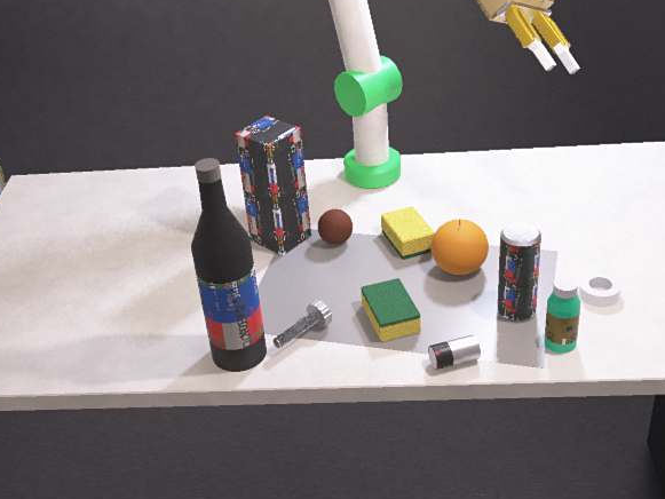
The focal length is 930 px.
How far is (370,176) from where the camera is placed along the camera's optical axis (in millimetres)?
1588

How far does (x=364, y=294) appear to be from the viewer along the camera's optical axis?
51.91 inches

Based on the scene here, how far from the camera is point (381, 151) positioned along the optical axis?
1.589 meters

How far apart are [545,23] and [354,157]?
1.508 ft

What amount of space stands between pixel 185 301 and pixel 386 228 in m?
0.333

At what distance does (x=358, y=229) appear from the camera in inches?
59.39

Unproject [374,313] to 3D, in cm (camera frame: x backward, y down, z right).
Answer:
(-128.3, 8.7, 5.8)

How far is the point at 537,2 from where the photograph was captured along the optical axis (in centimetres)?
125.4

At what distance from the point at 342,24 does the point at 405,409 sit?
107.7 centimetres

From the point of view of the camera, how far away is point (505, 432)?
216.7 cm

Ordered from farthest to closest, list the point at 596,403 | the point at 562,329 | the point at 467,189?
the point at 596,403, the point at 467,189, the point at 562,329

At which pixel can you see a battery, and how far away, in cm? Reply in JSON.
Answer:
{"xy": [454, 351], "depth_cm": 121.4}

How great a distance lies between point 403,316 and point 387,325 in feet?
0.085

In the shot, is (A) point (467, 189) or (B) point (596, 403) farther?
(B) point (596, 403)

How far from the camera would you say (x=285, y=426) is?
2.227 metres

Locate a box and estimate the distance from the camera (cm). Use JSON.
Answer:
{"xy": [274, 184], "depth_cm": 138.6}

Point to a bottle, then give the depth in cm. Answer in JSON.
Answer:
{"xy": [226, 277], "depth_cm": 116.1}

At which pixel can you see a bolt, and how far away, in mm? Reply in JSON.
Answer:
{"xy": [314, 316], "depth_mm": 1298}

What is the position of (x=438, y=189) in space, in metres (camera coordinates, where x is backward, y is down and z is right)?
(-1.589, -0.102, 0.180)

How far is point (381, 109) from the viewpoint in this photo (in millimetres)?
1545
